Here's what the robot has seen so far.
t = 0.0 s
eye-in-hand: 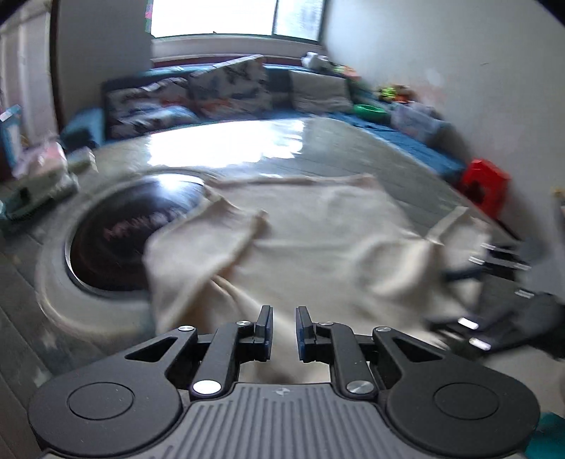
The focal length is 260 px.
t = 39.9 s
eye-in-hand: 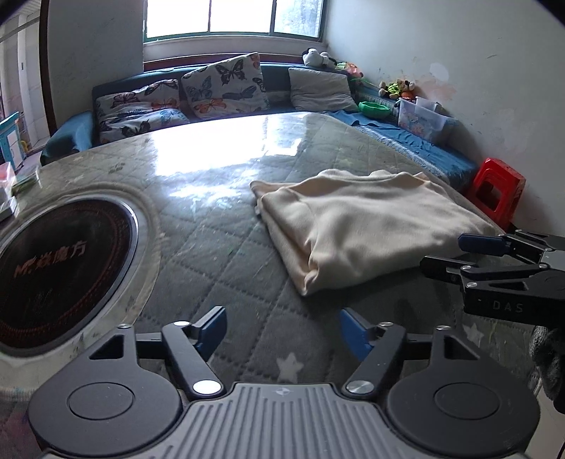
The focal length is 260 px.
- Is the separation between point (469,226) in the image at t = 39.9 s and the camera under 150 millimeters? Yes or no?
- No
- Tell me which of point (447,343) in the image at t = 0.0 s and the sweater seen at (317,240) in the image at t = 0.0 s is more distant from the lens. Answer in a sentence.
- That would be the sweater seen at (317,240) in the image at t = 0.0 s.
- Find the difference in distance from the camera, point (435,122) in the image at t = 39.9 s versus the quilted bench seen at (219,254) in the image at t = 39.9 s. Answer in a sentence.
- It's 1274 millimeters farther away.
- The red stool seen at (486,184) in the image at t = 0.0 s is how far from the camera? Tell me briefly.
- Maybe 1326 millimeters.
